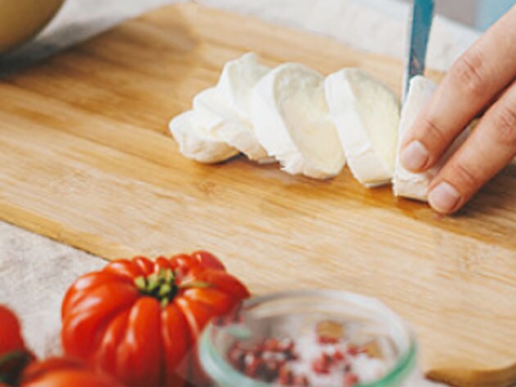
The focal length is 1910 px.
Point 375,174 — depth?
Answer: Looks like 88.7 cm.
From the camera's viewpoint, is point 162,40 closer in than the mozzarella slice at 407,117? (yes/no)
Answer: No
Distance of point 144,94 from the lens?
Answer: 99.8 cm from the camera.
